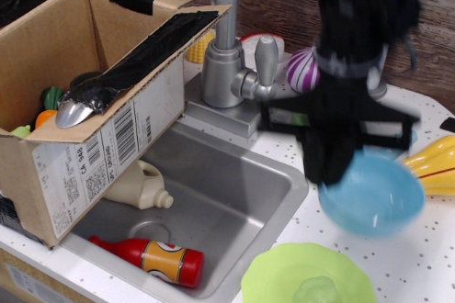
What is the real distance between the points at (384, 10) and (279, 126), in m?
0.11
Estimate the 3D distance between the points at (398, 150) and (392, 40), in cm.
8.5
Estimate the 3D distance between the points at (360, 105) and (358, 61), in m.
0.04
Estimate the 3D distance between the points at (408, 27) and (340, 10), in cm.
4.5
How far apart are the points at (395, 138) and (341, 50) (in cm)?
8.1
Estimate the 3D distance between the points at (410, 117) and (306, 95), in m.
0.07
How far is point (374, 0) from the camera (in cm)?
29.3
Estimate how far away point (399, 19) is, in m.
0.30
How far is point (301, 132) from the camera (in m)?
0.38
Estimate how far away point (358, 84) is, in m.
0.33
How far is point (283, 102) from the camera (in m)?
0.36
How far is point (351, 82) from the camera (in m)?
0.33
